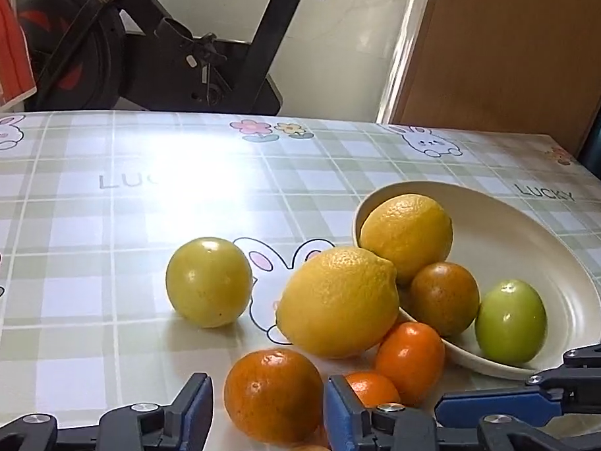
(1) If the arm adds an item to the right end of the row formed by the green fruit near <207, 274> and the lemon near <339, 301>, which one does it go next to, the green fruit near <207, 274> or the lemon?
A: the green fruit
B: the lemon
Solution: B: the lemon
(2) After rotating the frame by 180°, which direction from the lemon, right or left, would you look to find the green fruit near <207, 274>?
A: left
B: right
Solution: B: right
